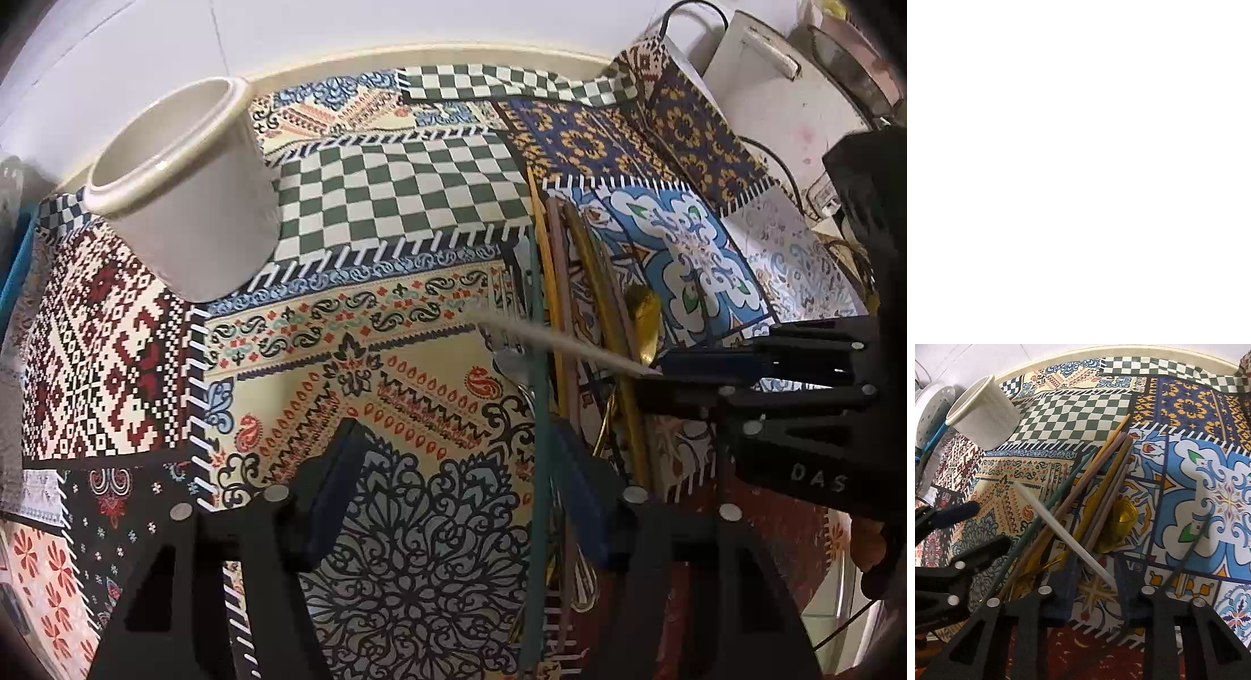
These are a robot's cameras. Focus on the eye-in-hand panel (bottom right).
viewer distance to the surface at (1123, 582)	8.3 cm
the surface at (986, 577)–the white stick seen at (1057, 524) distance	12.0 cm
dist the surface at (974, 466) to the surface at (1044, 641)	27.6 cm
